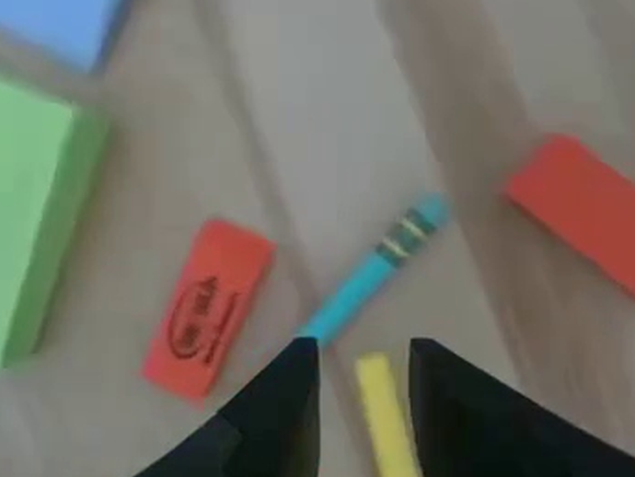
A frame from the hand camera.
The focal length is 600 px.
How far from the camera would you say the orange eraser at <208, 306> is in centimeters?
16.2 cm
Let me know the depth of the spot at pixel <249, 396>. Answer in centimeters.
8.0 cm
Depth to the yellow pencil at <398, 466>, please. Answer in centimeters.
15.3 cm
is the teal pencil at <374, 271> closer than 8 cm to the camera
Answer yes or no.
no
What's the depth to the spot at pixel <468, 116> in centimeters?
15.5 cm
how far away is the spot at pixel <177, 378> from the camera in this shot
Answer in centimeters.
16.3 cm
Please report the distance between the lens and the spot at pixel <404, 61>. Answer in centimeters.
15.7 cm
